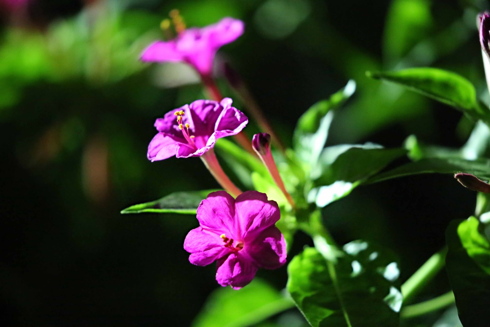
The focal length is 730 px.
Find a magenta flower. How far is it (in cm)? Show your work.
Pixel: (196, 44)
Edge pixels: (141, 59), (243, 30)
Size in the image = sqrt((243 - 141)^2 + (59 - 30)^2) = 106 px
Physical size: about 3.1 cm
Distance = focal length * physical size / size in the image = 730 * 3.1 / 106 = 21.3 cm
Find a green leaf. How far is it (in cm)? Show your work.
Pixel: (173, 203)
Edge pixels: (121, 212), (218, 189)
Size in the image = sqrt((218 - 121)^2 + (212 - 189)^2) = 100 px
Physical size: about 2.3 cm
Distance = focal length * physical size / size in the image = 730 * 2.3 / 100 = 16.8 cm
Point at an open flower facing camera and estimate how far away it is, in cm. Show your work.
Pixel: (237, 236)
Edge pixels: (183, 243), (281, 234)
Size in the image = sqrt((281 - 183)^2 + (243 - 234)^2) = 98 px
Physical size: about 2.2 cm
Distance = focal length * physical size / size in the image = 730 * 2.2 / 98 = 16.4 cm
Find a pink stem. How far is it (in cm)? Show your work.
Pixel: (219, 97)
Edge pixels: (201, 74), (254, 154)
Size in the image = sqrt((254 - 201)^2 + (154 - 74)^2) = 96 px
Physical size: about 2.8 cm
Distance = focal length * physical size / size in the image = 730 * 2.8 / 96 = 21.3 cm
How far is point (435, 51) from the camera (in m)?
0.27
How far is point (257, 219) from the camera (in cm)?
16.3
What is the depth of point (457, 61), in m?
0.27
